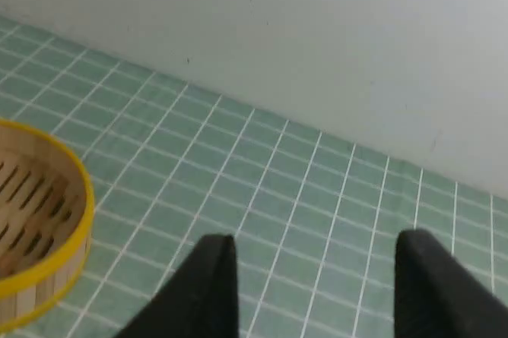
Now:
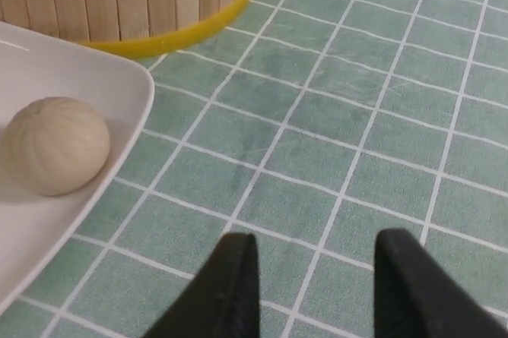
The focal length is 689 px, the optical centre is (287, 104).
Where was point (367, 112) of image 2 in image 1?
out of view
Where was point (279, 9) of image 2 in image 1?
[105, 282]
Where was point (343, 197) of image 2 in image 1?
out of view
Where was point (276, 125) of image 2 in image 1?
out of view
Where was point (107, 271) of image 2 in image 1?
out of view
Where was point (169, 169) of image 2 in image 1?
out of view
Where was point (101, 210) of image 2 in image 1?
out of view
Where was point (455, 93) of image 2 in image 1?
out of view
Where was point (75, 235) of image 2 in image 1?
out of view
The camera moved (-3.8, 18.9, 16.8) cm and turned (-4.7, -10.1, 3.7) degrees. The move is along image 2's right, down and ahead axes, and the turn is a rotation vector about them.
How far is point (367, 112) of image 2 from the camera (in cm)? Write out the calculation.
In image 1: out of view, so can't triangulate
Depth ≈ 42.9 cm
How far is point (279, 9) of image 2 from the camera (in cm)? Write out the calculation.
In image 1: (105, 282)
Lens distortion: small
Corrected for the turn = (105, 282) rotated by (4.7, 10.1, -3.7) degrees = (242, 226)
Disparity in y = 226 - 9 = 217 px
Pixels from centre = 226 - 104 = 122 px
Depth = (focal length × move down - pixels from centre × move ahead) / disparity = (689 × 18.9 - 122 × 16.8) / 217 = (13022.1 - 2049.6) / 217 = 10972.5 / 217 = 50.6 cm
